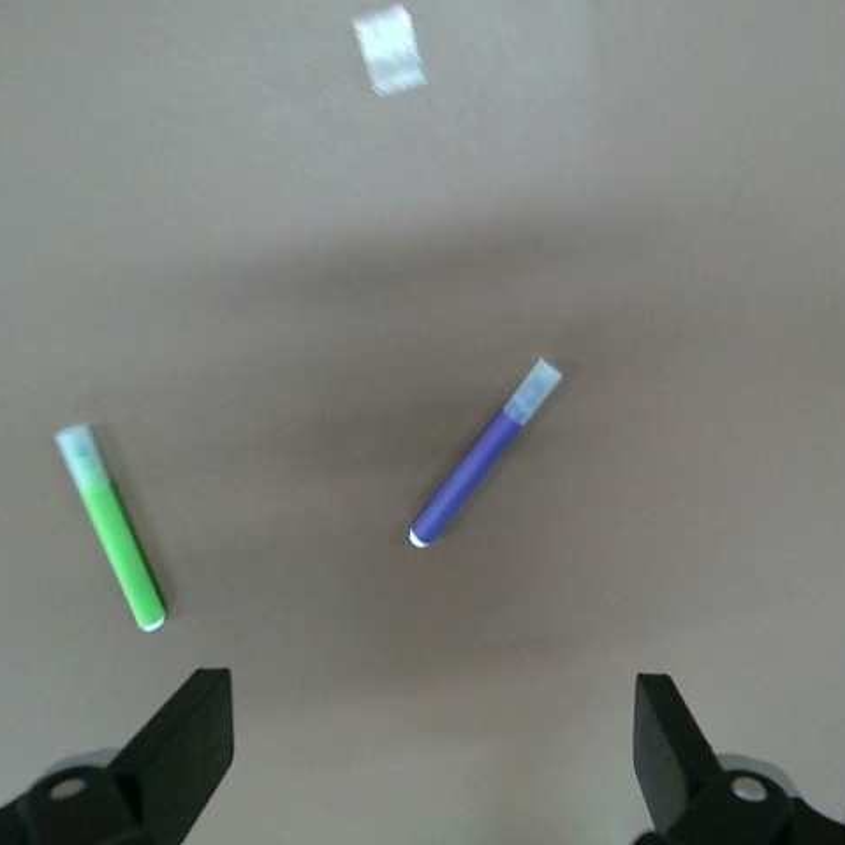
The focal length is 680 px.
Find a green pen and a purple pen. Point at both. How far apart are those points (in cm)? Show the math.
Green pen: pixel (76, 440), depth ≈ 36.7 cm
Purple pen: pixel (537, 386), depth ≈ 37.4 cm
Difference across the image ≈ 25.2 cm
Depth difference = 37.4 − 36.7 = 0.7 cm
Total distance = √(difference across the image² + depth difference²) = √(25.2² + 0.7²) = 25.2 cm
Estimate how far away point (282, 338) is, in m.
0.357
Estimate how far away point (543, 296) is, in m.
0.358
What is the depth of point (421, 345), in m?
0.364
